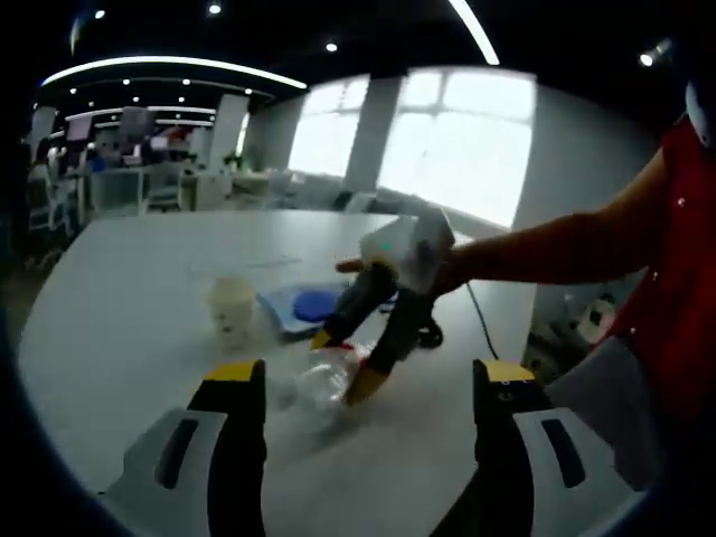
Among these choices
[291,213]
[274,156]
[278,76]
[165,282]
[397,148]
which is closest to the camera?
[165,282]

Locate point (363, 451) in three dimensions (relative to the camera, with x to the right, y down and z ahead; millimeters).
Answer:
(-5, 192, 186)

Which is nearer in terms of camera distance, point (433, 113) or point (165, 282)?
point (165, 282)

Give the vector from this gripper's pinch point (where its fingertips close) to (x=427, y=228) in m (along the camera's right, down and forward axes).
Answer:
(0.052, -0.079, 0.069)

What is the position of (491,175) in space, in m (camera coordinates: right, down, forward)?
(1.252, -0.889, 2.060)

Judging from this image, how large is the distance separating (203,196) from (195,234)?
2.429m

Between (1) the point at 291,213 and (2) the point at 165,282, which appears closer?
(2) the point at 165,282

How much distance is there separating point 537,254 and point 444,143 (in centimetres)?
261.9

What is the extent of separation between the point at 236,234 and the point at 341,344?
2.008 feet

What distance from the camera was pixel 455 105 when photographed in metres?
2.156

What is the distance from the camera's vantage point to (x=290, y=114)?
165.16 inches

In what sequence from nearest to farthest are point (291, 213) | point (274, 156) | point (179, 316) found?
1. point (179, 316)
2. point (291, 213)
3. point (274, 156)

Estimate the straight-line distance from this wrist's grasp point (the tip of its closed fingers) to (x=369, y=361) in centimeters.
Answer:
9.9

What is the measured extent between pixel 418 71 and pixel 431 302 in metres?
3.385

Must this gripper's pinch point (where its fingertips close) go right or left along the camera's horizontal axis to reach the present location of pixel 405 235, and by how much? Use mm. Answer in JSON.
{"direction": "right", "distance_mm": 34}

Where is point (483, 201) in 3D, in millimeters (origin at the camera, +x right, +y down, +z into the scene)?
(1179, -621, 2166)

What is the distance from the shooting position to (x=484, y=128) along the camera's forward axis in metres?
1.997

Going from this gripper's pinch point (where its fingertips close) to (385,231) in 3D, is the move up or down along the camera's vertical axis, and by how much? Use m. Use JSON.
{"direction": "up", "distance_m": 0.078}

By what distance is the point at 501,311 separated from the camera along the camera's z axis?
0.591 meters

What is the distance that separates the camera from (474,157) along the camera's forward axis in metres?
2.148

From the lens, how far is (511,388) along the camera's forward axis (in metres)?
0.074

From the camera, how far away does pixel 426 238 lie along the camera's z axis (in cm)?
19.2

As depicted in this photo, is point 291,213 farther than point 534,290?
Yes

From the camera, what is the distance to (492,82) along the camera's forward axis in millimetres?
1789

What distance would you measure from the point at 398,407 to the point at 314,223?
0.918m

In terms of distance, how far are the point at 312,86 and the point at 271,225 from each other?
4.480m

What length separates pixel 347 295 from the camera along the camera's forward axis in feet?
0.851
